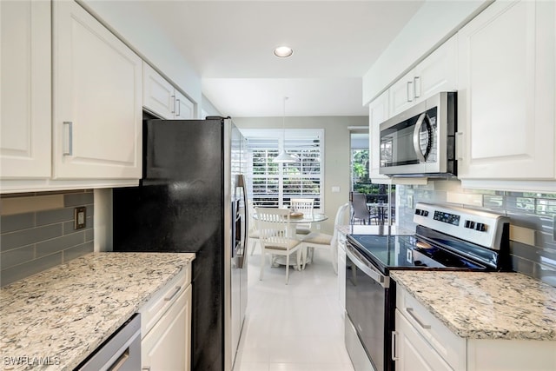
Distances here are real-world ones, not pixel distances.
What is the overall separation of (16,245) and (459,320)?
1720mm

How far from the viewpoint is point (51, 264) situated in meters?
1.25

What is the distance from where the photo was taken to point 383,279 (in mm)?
1263

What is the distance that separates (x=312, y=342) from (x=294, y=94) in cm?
317

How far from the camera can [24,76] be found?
820 mm

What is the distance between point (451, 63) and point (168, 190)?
172cm

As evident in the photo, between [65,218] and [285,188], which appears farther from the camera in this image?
[285,188]

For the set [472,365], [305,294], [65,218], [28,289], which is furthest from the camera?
[305,294]

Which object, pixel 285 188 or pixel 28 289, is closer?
pixel 28 289

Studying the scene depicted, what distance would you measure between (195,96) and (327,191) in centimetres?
337

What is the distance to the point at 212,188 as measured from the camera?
160 cm

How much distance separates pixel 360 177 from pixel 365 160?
17.8 inches

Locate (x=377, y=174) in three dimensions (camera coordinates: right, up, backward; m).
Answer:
(0.89, 0.10, -2.26)

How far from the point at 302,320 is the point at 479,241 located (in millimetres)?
1690

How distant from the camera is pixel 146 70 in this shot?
159 centimetres

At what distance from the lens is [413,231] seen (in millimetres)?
2117

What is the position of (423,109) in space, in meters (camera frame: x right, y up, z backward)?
(0.79, 0.41, -1.38)

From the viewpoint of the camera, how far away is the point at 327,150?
5.12 metres

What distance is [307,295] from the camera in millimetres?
2893

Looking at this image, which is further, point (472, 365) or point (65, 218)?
point (65, 218)

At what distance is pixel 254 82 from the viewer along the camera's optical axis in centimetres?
334

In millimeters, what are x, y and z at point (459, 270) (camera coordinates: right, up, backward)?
(869, -409, -1218)

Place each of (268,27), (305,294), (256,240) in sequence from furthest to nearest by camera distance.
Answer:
1. (256,240)
2. (305,294)
3. (268,27)
